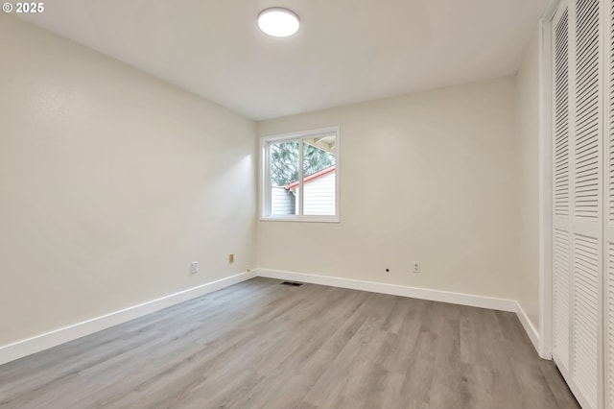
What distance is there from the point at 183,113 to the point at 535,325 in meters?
3.93

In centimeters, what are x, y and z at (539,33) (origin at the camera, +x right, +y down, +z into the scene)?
(168, -124, 200)

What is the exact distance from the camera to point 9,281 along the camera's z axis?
195 cm

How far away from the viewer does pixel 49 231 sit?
7.06 ft

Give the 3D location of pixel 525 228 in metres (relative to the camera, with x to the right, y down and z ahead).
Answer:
(1.98, 0.22, 2.51)

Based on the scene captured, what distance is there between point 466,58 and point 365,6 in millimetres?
1270

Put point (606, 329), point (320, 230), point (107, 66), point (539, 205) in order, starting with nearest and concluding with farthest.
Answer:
point (606, 329)
point (539, 205)
point (107, 66)
point (320, 230)

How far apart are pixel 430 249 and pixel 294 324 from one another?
71.0 inches

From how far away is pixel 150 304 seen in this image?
284cm

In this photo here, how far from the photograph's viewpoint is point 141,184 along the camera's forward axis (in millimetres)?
2779

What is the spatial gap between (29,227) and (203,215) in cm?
162

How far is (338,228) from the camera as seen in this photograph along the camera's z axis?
150 inches

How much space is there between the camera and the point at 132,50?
2438 mm

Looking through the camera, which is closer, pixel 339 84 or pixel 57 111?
pixel 57 111

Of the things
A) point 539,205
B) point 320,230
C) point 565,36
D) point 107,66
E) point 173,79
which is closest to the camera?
point 565,36

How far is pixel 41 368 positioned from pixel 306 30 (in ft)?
9.97

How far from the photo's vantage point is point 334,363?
1.93 m

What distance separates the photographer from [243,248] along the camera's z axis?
13.6 ft

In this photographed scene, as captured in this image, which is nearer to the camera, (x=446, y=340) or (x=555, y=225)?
(x=555, y=225)

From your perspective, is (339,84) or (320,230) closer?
(339,84)

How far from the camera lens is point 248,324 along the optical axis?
8.41 ft

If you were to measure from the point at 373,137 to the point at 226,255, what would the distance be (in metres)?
2.54

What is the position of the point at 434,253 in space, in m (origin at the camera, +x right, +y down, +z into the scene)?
(1.48, 0.57, 3.22)
